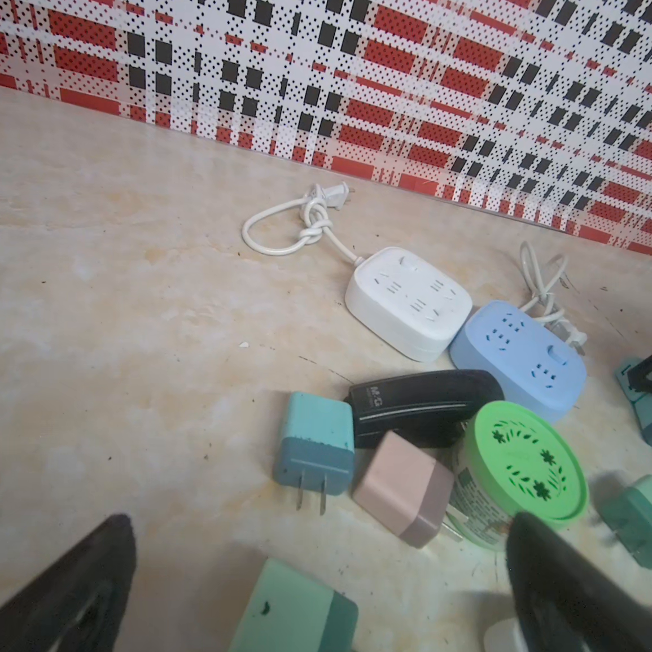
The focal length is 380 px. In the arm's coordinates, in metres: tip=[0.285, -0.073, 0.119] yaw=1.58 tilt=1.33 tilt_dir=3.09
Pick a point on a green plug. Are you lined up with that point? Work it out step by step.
Green plug: pixel (291, 618)
Where the gripper would land, going straight down: (257, 632)
Error right in the image: about 0.013 m
Error up in the image: about 0.004 m
Image right, in the arm's axes = (cos(yaw), sin(yaw)) = (cos(1.58), sin(1.58)) = (-0.009, 1.000)
Image up, in the arm's axes = (-sin(yaw), cos(yaw)) = (-1.000, -0.009)
Move = error right * image right + error up * image up = 0.013 * (-0.009, 1.000) + 0.004 * (-1.000, -0.009) = (-0.004, 0.013) m
Goal = tip + move = (0.285, -0.073) + (-0.004, 0.013) = (0.281, -0.060) m
Length of the move = sqrt((-0.004)^2 + 0.013^2) = 0.014 m
Lined up (within 0.02 m)? 0.014 < 0.02, so yes
